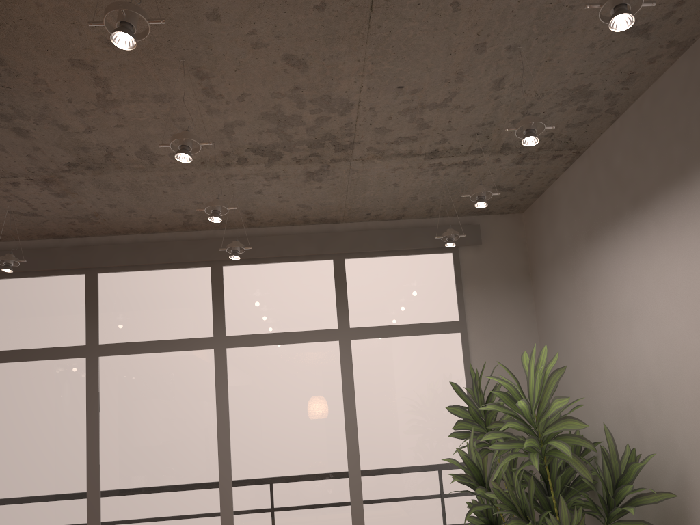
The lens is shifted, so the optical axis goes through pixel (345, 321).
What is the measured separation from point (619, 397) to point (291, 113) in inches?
103

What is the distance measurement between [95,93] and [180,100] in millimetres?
398

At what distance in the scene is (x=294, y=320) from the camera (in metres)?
4.98

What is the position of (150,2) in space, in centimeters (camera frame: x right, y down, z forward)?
(-75, -122, 232)

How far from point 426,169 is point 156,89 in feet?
6.22

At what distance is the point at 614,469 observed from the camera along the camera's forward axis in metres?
3.18

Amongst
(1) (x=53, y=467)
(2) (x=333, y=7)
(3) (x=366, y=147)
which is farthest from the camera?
(1) (x=53, y=467)

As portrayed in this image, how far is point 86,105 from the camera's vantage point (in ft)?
9.88

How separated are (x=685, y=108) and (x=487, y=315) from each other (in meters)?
2.39

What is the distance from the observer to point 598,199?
3.88 meters

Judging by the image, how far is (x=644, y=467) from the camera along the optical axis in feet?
11.6

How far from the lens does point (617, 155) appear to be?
3.61 meters

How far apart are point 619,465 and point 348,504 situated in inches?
87.9

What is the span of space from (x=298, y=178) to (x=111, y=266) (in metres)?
1.88

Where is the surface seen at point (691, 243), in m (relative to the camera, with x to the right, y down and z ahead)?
(1.70, -0.38, 2.97)

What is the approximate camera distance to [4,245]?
498 centimetres

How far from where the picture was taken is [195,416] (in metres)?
4.82

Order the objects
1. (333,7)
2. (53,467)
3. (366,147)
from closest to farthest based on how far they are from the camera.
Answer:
(333,7) < (366,147) < (53,467)

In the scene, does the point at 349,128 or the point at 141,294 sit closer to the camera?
the point at 349,128

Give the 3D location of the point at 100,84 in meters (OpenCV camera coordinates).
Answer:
(-1.15, -1.11, 2.84)

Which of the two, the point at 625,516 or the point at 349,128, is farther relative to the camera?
the point at 625,516

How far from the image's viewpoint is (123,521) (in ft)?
15.3

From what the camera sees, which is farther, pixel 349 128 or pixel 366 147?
pixel 366 147
